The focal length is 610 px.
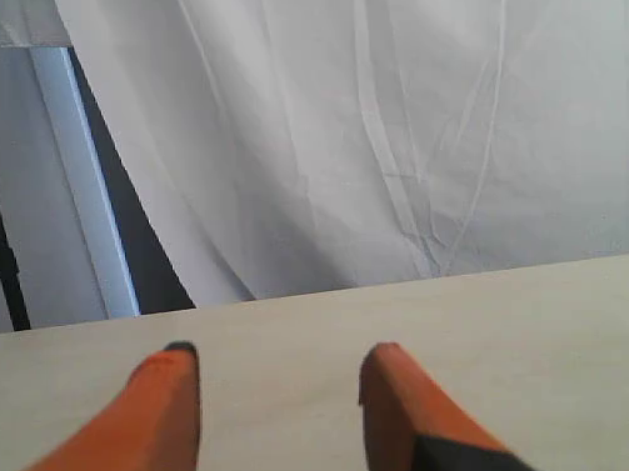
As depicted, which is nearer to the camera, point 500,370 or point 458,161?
point 500,370

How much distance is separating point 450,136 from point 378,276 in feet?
0.674

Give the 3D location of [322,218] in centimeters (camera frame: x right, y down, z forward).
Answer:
(1.0, -2.3, 80.3)

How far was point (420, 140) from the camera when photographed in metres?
0.771

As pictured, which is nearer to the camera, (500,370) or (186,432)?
(186,432)

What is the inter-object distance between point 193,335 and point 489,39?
0.475 meters

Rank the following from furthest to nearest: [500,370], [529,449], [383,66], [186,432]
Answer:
[383,66] → [500,370] → [529,449] → [186,432]

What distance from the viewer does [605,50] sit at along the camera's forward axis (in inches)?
28.58

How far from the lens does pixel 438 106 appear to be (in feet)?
2.480

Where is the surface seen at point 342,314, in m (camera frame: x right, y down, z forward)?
(0.028, 0.080, 0.627)

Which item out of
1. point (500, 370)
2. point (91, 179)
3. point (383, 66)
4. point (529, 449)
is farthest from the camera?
point (91, 179)

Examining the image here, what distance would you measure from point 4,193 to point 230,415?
626 mm

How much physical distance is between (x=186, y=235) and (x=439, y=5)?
1.421 ft

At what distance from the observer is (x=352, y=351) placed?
555 mm

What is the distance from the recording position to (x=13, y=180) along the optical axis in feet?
3.071

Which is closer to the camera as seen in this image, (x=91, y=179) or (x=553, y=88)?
(x=553, y=88)

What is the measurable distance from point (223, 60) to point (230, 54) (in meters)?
0.012

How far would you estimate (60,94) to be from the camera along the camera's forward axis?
1000mm

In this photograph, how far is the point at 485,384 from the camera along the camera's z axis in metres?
0.486

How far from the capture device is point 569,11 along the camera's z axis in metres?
0.713

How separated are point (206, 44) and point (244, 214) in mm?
227

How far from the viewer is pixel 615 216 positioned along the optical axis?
31.14 inches

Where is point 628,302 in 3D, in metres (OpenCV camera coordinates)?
(0.282, 0.061, 0.580)
